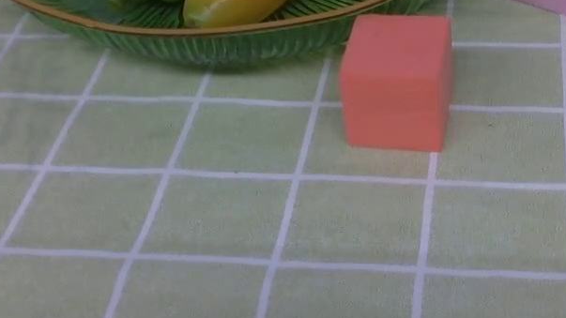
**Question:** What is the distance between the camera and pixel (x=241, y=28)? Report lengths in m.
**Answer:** approx. 0.304 m

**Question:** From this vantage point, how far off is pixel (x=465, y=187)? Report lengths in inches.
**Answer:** approx. 11.3 in

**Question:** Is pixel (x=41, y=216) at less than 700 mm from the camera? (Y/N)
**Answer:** Y

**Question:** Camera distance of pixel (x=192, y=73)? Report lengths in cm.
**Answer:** approx. 35.2 cm

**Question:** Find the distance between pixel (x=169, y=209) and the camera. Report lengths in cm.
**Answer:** approx. 29.8 cm

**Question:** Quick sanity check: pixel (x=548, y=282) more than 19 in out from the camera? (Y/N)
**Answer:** N

